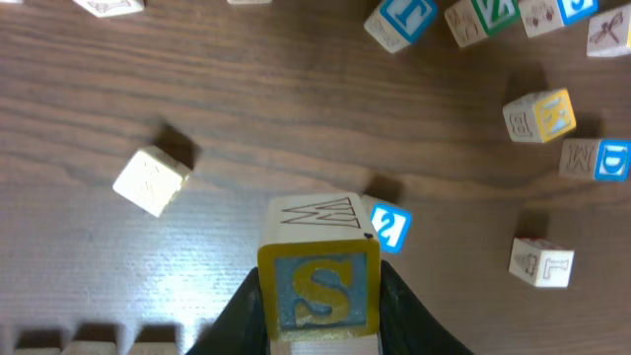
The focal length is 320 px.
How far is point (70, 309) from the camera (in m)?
0.221
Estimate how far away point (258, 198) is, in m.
0.232
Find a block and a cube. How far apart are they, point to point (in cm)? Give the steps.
Block: at (318, 250), depth ≈ 7.9 cm
Cube: at (542, 260), depth ≈ 24.5 cm
Difference in the image plane ≈ 18.3 cm
Depth difference = 24.5 − 7.9 = 16.6 cm
Total distance = √(difference in the image plane² + depth difference²) = √(18.3² + 16.6²) = 24.7 cm
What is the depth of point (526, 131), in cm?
24.0
